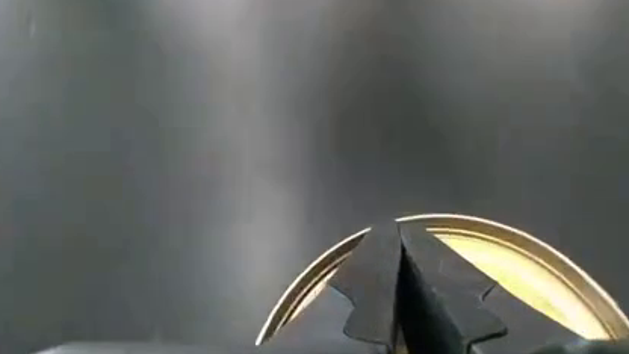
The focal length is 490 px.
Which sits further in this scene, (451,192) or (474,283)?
(451,192)

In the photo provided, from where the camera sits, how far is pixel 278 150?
0.15 m

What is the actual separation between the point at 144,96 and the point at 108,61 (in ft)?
0.06

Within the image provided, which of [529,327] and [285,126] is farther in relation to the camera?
[285,126]

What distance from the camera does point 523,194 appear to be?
0.14 meters

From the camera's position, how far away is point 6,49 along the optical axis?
6.24 inches

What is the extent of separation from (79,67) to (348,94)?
8.4cm

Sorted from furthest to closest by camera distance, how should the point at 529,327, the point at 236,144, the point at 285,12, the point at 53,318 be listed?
the point at 285,12, the point at 236,144, the point at 53,318, the point at 529,327

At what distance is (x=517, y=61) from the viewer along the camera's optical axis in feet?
0.53

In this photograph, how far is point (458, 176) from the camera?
0.14 m

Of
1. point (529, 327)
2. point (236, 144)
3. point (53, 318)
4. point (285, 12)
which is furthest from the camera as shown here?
point (285, 12)

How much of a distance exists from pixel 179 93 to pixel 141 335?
0.232ft

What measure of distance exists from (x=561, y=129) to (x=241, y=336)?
0.379 feet

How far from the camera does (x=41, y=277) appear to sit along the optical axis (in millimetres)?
130

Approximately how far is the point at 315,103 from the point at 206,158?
0.04 meters

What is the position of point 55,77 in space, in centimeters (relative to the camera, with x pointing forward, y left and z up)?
(15.5, 7.9, 3.0)

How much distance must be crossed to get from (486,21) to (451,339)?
0.14m

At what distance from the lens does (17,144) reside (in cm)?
14.5

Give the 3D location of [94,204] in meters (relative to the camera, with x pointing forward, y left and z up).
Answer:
(0.138, 0.059, -0.007)

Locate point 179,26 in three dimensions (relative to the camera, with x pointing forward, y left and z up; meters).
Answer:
(0.164, 0.044, 0.050)

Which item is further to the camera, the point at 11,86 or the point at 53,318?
the point at 11,86

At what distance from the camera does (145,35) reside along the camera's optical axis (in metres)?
0.16

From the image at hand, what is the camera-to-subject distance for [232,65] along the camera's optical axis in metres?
0.16
